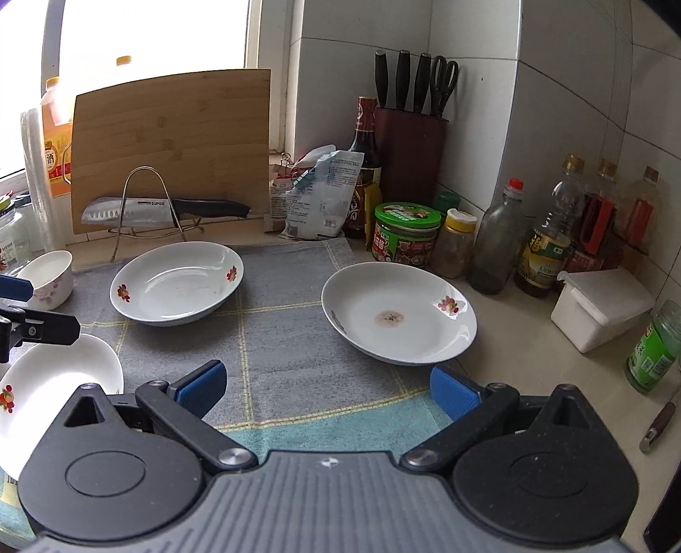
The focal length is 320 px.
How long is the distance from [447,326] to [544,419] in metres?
0.314

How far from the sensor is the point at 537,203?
436 millimetres

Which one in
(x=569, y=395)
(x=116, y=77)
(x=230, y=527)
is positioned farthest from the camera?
(x=116, y=77)

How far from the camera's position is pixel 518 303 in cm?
43.9

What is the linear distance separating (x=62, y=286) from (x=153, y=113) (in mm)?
304

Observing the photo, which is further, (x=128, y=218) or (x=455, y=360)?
(x=128, y=218)

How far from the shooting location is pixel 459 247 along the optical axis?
0.451 m

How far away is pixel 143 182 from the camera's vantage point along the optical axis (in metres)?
0.421

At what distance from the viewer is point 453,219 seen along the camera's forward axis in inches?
17.26

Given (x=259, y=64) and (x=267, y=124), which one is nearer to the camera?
(x=267, y=124)

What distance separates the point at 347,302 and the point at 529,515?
351 mm

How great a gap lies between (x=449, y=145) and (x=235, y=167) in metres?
0.373

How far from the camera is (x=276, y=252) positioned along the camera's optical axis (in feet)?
1.626

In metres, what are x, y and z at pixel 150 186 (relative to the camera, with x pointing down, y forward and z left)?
(-0.170, 0.427, 0.290)

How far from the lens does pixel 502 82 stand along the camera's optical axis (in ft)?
1.112

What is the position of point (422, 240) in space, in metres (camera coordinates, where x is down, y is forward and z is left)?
(-0.077, 0.450, -0.134)

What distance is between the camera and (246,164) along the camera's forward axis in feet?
1.534

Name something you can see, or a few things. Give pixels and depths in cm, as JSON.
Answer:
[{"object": "knife block", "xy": [410, 149], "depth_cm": 49.3}, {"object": "cloth", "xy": [284, 354], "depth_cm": 32.4}, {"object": "white box", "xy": [600, 308], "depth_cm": 30.7}]
